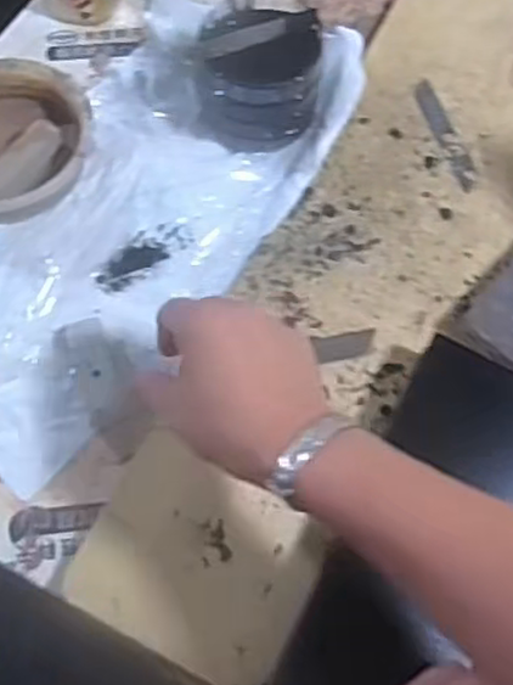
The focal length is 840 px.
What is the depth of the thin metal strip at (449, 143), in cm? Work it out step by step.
Edges: (417, 83), (474, 187)
Actual size ≈ 9.0 cm
Apparent size = sqrt((474 - 417)^2 + (187 - 83)^2) = 119 px
Distance = focal length * actual size / apparent size = 840 * 9.0 / 119 = 63.5 cm
